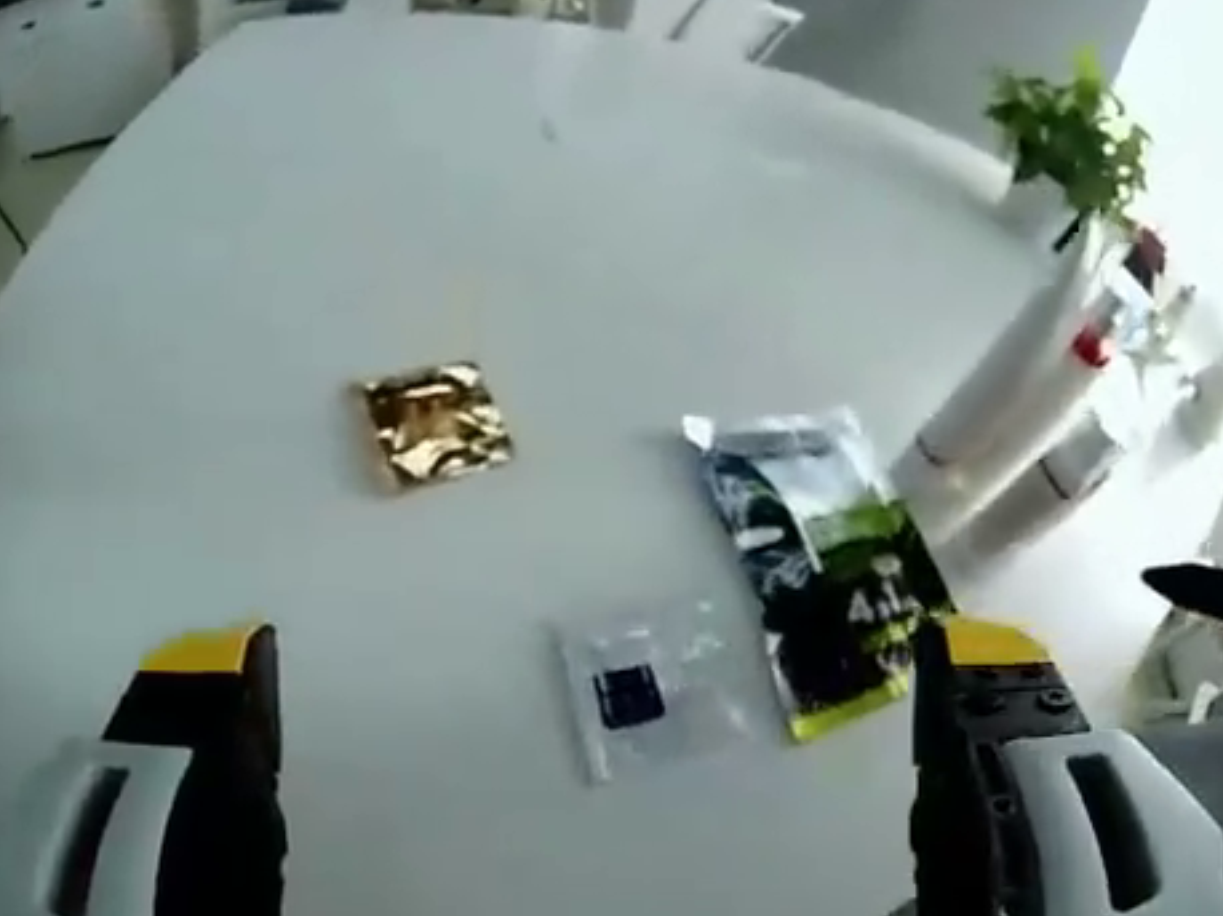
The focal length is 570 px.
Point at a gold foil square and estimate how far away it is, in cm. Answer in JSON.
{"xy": [436, 425], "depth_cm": 24.7}
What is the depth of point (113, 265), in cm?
26.8
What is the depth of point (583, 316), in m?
0.319
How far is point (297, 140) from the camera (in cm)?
40.8
